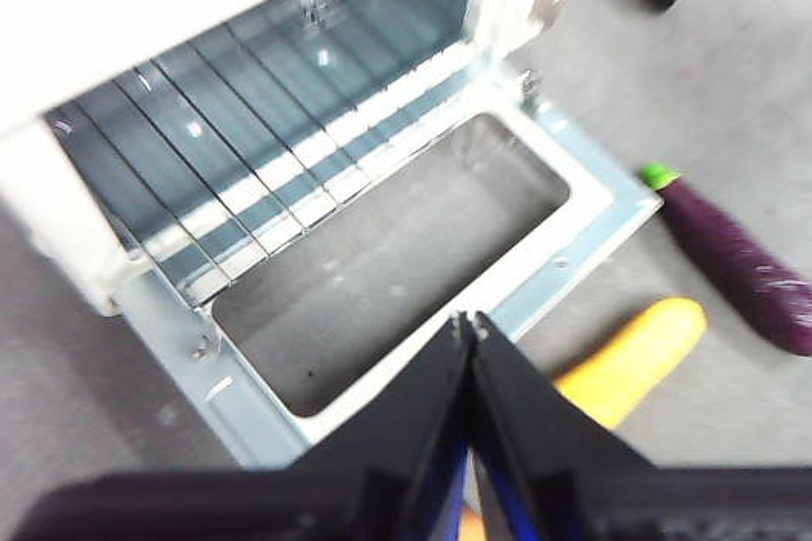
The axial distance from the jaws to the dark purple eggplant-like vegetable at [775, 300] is 29.0 cm.
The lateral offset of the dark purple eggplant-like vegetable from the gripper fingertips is 19.5 cm right.
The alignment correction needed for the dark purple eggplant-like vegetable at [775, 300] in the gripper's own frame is 19.5 cm right and 15.0 cm down.
